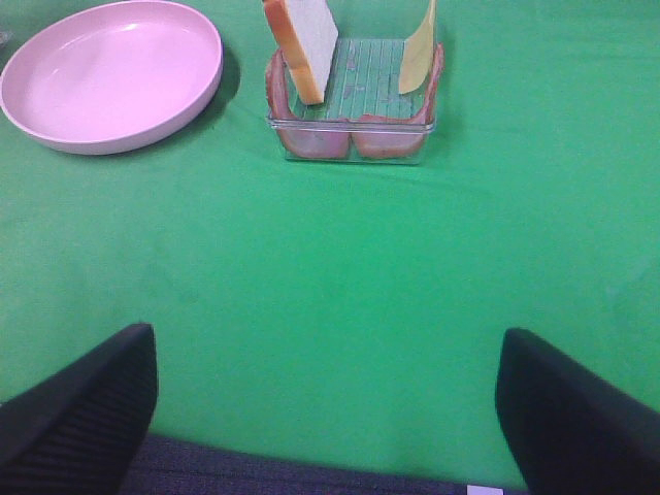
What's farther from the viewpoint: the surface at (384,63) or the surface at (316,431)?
surface at (384,63)
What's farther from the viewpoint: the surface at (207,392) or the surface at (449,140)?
surface at (449,140)
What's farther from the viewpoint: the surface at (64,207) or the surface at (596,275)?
surface at (64,207)
